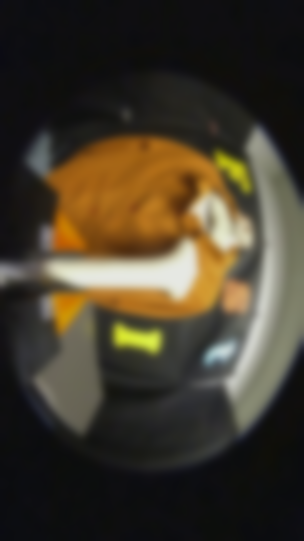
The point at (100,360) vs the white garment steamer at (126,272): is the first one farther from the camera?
yes

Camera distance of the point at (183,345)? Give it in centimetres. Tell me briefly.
Estimated at 70.2 cm.

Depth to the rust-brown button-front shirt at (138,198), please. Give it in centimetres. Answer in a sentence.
That's 24.0 cm.

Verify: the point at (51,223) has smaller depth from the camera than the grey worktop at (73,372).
yes

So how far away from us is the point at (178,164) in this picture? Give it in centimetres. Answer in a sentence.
It's about 23.0 cm away.

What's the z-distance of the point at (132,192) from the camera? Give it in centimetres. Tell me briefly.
23.9 cm or so.

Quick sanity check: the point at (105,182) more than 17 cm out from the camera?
yes

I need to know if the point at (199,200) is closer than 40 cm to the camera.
yes

